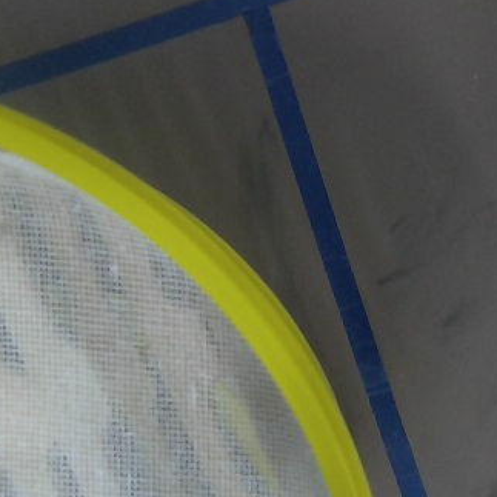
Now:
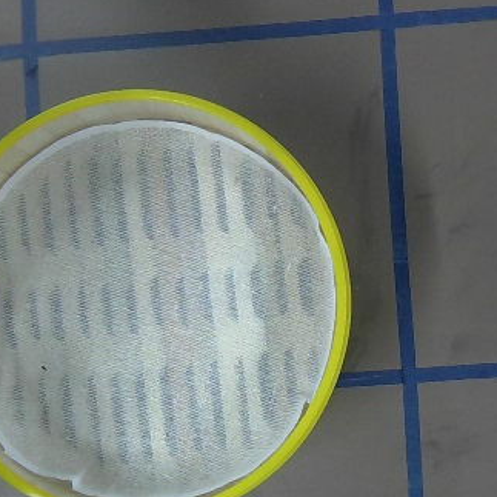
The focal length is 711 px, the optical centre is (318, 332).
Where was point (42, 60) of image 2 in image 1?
out of view
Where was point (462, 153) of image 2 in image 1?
[433, 191]
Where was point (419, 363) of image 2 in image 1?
out of view
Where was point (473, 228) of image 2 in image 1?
[479, 309]
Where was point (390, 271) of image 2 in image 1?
[365, 411]
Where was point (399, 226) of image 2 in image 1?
[362, 337]
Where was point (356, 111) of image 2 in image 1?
[242, 166]
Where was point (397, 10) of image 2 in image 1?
out of view
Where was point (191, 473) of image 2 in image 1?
out of view
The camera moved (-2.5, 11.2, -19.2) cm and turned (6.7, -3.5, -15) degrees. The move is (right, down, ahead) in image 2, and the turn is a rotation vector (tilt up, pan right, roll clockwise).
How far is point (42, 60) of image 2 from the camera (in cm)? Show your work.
In image 1: out of view, so can't triangulate
Estimated depth ≈ 48.1 cm
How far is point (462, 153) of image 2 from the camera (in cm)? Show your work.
In image 1: (433, 191)
Lens distortion: small
Corrected for the turn = (433, 191) rotated by (-6.7, 3.5, 15) degrees = (498, 314)
Shift in y = 314 - 153 = 161 px
Pixels from centre = 314 - 332 = -18 px
Depth = (focal length · move down - pixels from centre · move ahead) / shift = (711 · 11.2 - (-18) · (-19.2)) / 161 = (7963.2 - 345.6) / 161 = 7617.6 / 161 = 47.3 cm
